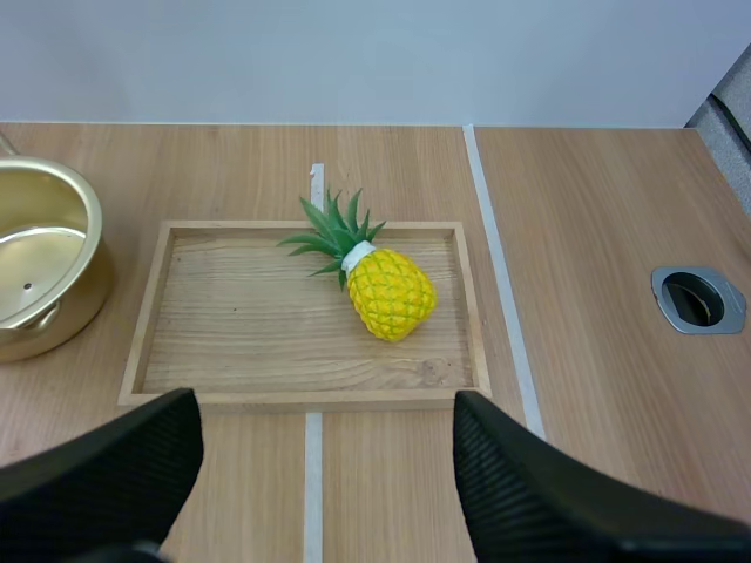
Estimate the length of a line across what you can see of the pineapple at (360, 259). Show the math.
Physical size ≈ 13.0 cm
Edges: (300, 199), (422, 321)
Apparent size = sqrt((422 - 300)^2 + (321 - 199)^2) = 173 px
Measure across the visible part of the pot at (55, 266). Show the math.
Physical size ≈ 13.9 cm
Edges: (56, 163), (56, 345)
Apparent size = 345 - 163 = 182 px
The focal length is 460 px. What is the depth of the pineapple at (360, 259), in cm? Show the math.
Distance = focal length * physical size / apparent size = 460 * 13.0 / 173 = 34.6 cm
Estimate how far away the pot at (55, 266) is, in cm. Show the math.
Distance = focal length * physical size / apparent size = 460 * 13.9 / 182 = 35.1 cm
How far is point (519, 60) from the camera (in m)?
0.437
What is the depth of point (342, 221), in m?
0.347
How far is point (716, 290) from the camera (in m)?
0.408
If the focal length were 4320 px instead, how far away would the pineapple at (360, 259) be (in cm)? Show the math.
Distance = focal length * physical size / apparent size = 4320 * 13.0 / 173 = 324.6 cm
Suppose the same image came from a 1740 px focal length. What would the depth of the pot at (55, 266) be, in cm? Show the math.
Distance = focal length * physical size / apparent size = 1740 * 13.9 / 182 = 132.9 cm
